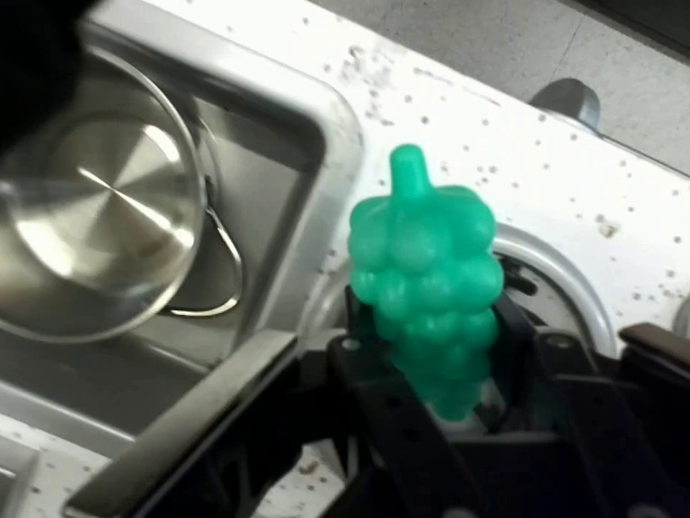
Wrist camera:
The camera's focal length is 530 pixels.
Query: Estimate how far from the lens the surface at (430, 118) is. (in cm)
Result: 20.9 cm
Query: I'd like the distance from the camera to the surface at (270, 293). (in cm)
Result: 22.1 cm
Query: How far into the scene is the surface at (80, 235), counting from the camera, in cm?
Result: 23.3 cm
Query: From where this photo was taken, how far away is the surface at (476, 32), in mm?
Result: 741 mm
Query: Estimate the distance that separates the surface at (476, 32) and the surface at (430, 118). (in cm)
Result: 61.2 cm
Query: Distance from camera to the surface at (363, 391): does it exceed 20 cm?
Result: no
